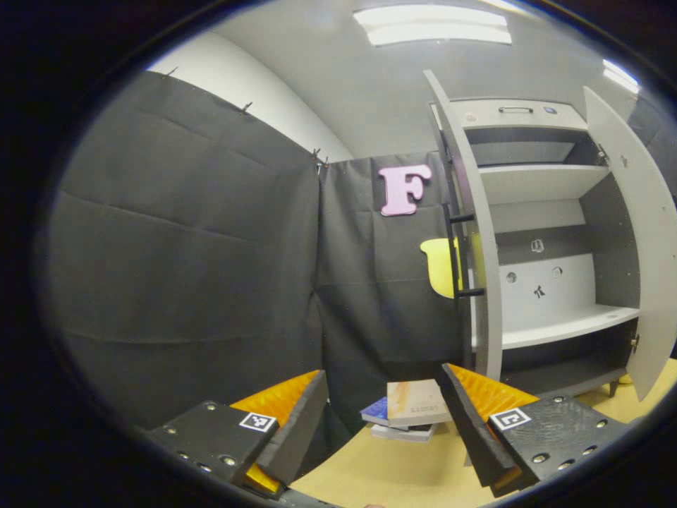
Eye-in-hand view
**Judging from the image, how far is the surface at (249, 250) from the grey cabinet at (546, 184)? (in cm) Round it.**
106

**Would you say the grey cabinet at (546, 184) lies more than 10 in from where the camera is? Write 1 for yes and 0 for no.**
1

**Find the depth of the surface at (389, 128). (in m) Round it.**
2.29

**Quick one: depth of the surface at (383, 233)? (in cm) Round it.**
110

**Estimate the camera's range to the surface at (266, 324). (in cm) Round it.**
80

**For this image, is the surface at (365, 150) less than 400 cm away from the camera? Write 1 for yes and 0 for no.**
1

